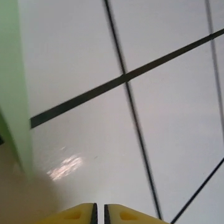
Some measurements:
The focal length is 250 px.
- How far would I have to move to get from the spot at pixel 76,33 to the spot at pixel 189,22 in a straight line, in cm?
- The spot at pixel 189,22 lies at a distance from the spot at pixel 76,33 of about 9.4 centimeters.
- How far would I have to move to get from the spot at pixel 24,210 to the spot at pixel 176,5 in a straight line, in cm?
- The spot at pixel 176,5 lies at a distance from the spot at pixel 24,210 of about 13.9 centimeters.
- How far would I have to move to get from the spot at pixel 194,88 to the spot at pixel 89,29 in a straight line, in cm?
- The spot at pixel 89,29 lies at a distance from the spot at pixel 194,88 of about 9.5 centimeters.
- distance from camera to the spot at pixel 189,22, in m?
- The spot at pixel 189,22 is at a depth of 0.166 meters.
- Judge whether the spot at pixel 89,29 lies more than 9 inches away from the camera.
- No
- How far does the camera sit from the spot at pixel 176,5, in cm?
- The distance from the camera to the spot at pixel 176,5 is 15.4 centimeters.
